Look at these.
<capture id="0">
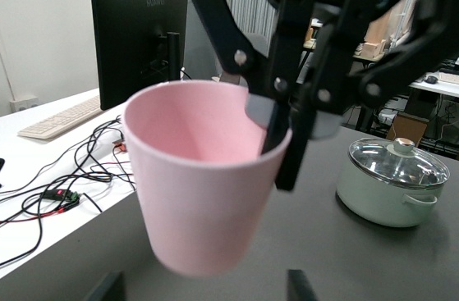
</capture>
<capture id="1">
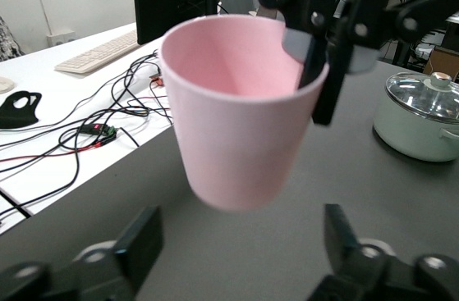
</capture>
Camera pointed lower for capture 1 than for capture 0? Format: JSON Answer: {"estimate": "yes"}
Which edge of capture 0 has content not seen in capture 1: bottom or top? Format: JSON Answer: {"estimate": "top"}
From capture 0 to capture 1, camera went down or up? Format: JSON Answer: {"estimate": "down"}
